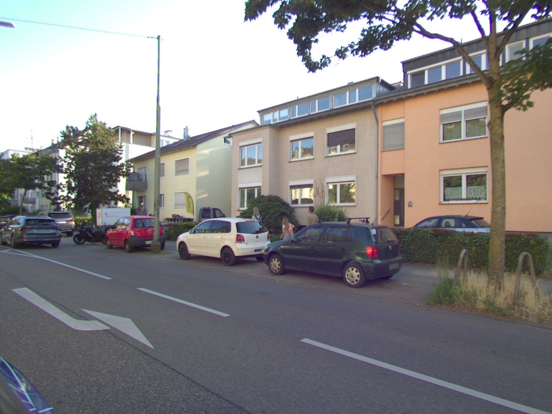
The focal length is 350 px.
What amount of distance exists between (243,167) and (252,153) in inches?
91.7

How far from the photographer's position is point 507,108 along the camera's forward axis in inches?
232

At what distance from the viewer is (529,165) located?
1437 cm

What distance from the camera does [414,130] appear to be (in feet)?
59.0

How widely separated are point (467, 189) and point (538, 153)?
10.5 ft

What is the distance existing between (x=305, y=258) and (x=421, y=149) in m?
12.2

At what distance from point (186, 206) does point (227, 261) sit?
20104 millimetres

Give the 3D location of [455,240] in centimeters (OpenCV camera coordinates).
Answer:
(513, 93, 969)

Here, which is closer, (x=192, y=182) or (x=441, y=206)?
(x=441, y=206)

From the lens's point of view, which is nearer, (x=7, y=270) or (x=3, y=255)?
(x=7, y=270)

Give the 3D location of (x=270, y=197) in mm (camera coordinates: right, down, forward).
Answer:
(-326, -587, 22435)

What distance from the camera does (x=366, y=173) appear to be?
20003 mm

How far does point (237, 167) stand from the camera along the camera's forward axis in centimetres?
2668

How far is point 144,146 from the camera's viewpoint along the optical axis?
48816 millimetres

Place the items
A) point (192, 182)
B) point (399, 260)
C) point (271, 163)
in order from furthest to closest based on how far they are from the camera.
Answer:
1. point (192, 182)
2. point (271, 163)
3. point (399, 260)

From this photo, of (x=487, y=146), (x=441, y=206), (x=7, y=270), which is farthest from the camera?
(x=441, y=206)

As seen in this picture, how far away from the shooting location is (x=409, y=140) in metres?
18.1

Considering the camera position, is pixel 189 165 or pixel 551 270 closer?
pixel 551 270

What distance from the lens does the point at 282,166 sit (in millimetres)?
24769

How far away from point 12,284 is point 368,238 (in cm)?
750

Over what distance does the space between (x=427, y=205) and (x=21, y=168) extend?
34.3 meters

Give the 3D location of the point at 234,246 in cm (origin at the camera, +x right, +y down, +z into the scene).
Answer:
(-125, 118, 1064)

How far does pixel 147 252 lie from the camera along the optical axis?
50.8 feet
